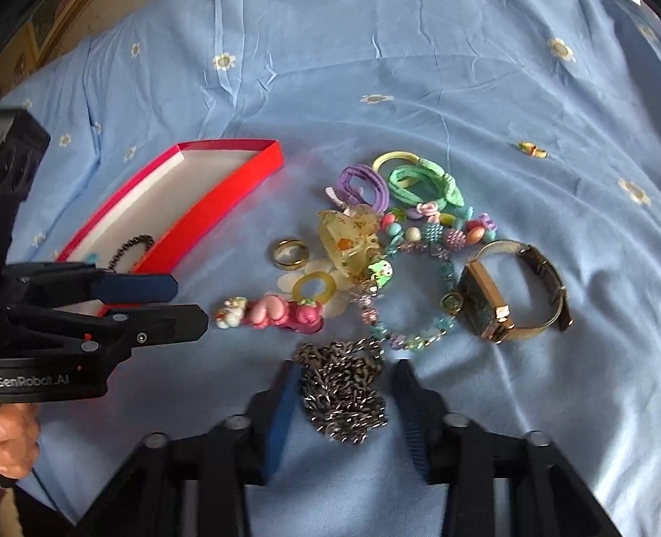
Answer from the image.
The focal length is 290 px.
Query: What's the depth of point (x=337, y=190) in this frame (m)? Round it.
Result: 0.20 metres
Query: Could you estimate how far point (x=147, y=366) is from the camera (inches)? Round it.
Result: 5 inches
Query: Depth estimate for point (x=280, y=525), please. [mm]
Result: 71 millimetres
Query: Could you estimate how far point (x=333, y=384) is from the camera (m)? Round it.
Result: 0.11 metres
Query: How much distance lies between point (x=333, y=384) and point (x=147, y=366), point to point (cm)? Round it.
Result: 11 centimetres
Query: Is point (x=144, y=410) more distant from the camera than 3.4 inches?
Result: yes
